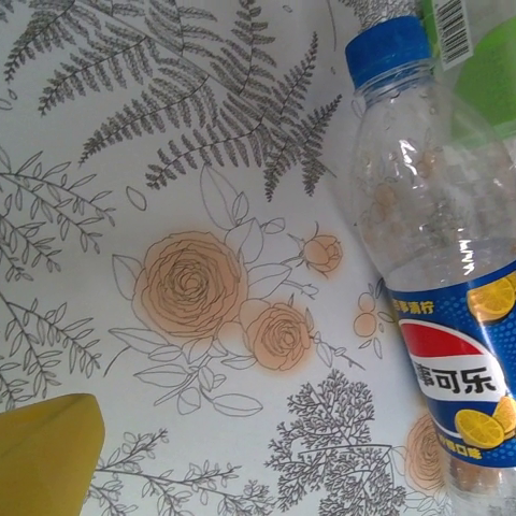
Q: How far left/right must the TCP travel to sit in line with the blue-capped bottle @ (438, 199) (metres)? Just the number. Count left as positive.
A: -0.048
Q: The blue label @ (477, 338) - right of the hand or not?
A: yep
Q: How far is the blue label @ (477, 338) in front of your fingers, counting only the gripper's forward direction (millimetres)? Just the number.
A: 53
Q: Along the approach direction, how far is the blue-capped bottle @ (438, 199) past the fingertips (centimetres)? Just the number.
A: 7.8
